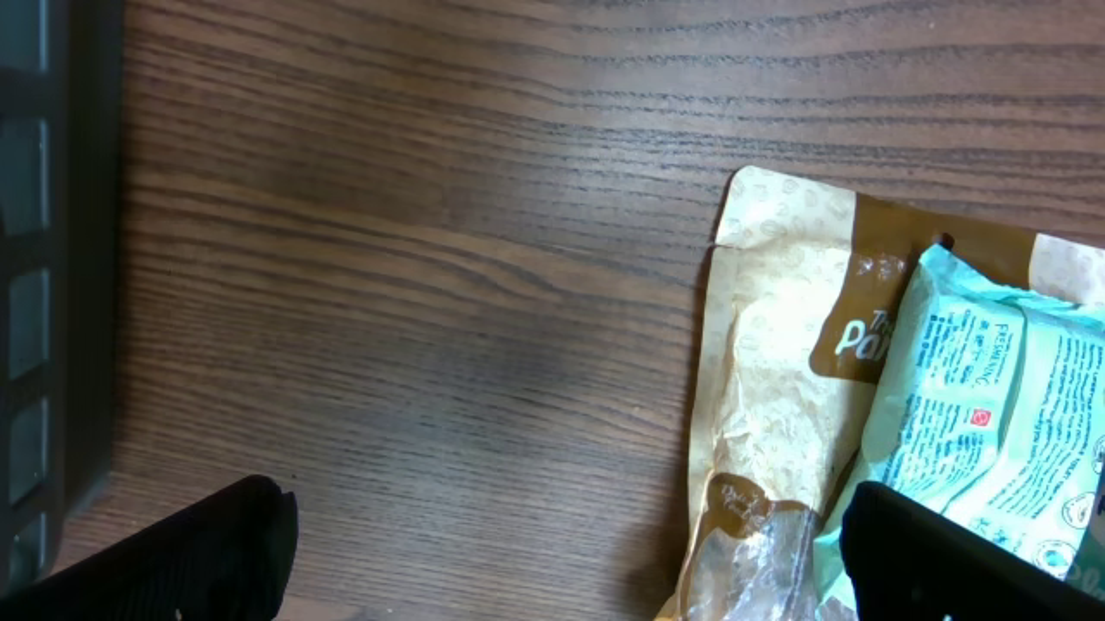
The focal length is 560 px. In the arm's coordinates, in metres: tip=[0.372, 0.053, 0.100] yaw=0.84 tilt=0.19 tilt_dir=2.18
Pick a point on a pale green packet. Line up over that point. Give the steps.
Pale green packet: at (985, 432)
Where the gripper would land: (538, 326)
Error right in the picture ≈ 0.140 m
Error up in the picture ≈ -0.024 m
Picture right, in the arm's axes = (cos(yaw), sin(yaw)) = (cos(0.84), sin(0.84)) = (0.667, 0.745)
Picture up, in the arm's axes = (-sin(yaw), cos(yaw)) = (-0.745, 0.667)
Move = error right · picture right + error up · picture up = 0.140 · (0.667, 0.745) + (-0.024) · (-0.745, 0.667) = (0.111, 0.088) m
New position = tip + move = (0.372, 0.053) + (0.111, 0.088) = (0.483, 0.141) m
Distance to move = √(0.111² + 0.088²) = 0.142 m
Lined up before the move (within 0.02 m)? 0.142 ≥ 0.02, so no
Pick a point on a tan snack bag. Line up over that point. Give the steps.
Tan snack bag: at (819, 249)
Where the gripper would land: (538, 326)
Error right in the picture ≈ 0.094 m
Error up in the picture ≈ 0.029 m
Picture right, in the arm's axes = (cos(yaw), sin(yaw)) = (cos(0.84), sin(0.84)) = (0.667, 0.745)
Picture up, in the arm's axes = (-sin(yaw), cos(yaw)) = (-0.745, 0.667)
Move = error right · picture right + error up · picture up = 0.094 · (0.667, 0.745) + 0.029 · (-0.745, 0.667) = (0.041, 0.089) m
New position = tip + move = (0.372, 0.053) + (0.041, 0.089) = (0.413, 0.142) m
Distance to move = √(0.041² + 0.089²) = 0.098 m
Lined up before the move (within 0.02 m)? 0.098 ≥ 0.02, so no
